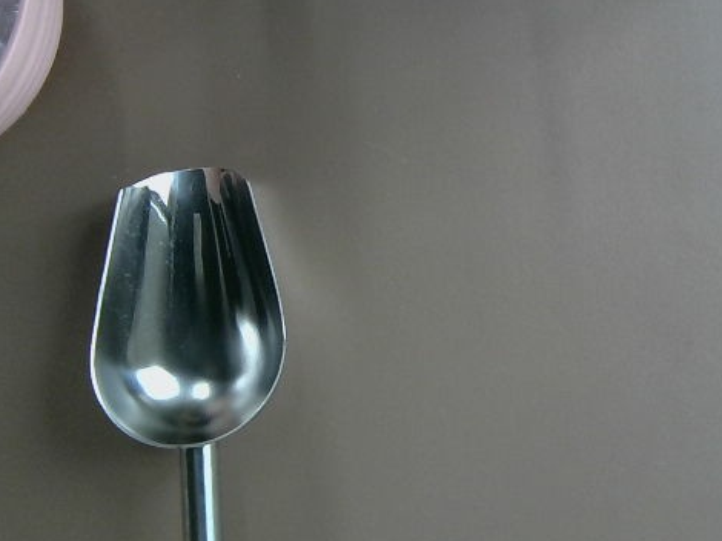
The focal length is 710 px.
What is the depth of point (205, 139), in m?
0.397
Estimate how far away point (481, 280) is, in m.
0.401
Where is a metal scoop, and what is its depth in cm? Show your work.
Position in the image: (186, 361)
Edges: (91, 366), (271, 391)
Size in pixels = √((271 − 91)² + (391 − 366)²) = 182 px
Physical size ≈ 8.9 cm
Depth = focal length × physical size / size in pixels = 710 × 8.9 / 182 = 34.7 cm
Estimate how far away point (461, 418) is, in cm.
39.9
